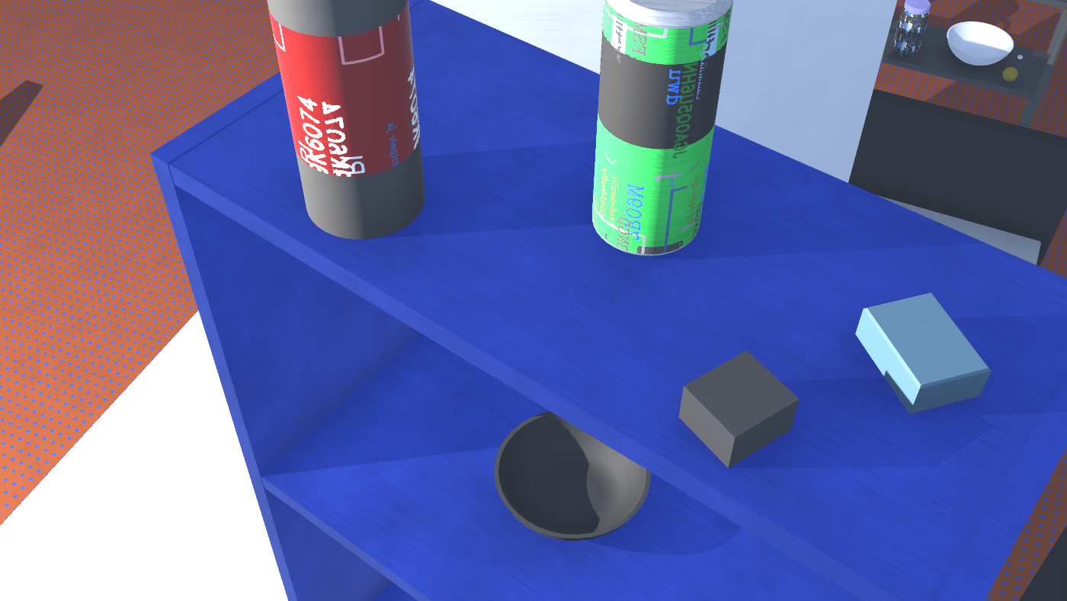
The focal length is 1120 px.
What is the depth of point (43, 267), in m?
2.493
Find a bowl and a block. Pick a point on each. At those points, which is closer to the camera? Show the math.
Bowl: at (567, 480), depth ≈ 78.6 cm
Block: at (921, 353), depth ≈ 47.5 cm
Comparison: 47.5 < 78.6
Closer to the camera: block
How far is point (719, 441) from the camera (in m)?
0.453
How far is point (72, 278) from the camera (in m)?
2.471
